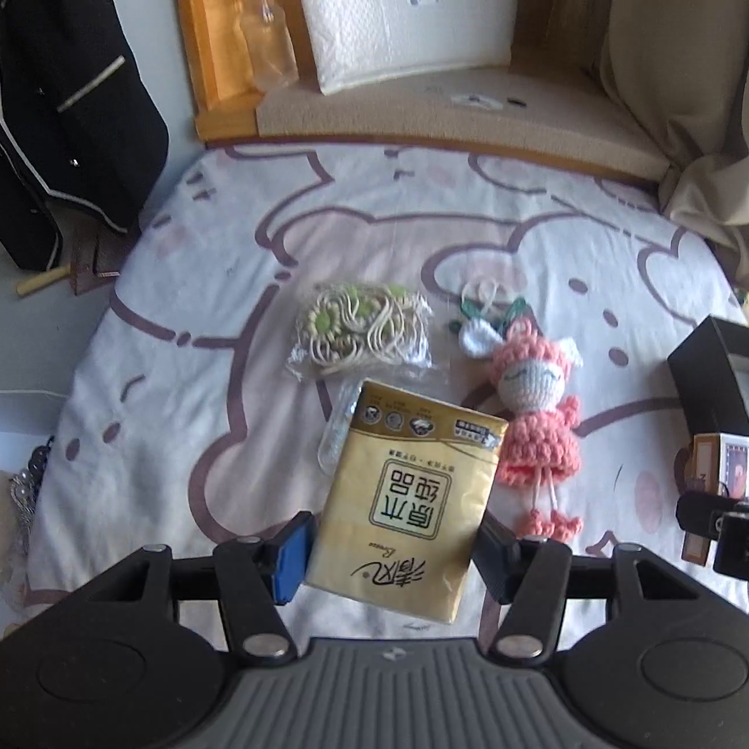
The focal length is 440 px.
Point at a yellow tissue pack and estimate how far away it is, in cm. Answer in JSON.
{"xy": [401, 518], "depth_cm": 12.3}
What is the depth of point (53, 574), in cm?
22.0
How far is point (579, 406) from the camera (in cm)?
28.8
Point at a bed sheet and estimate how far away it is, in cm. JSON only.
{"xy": [186, 441], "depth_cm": 27.0}
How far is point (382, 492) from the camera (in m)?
0.124
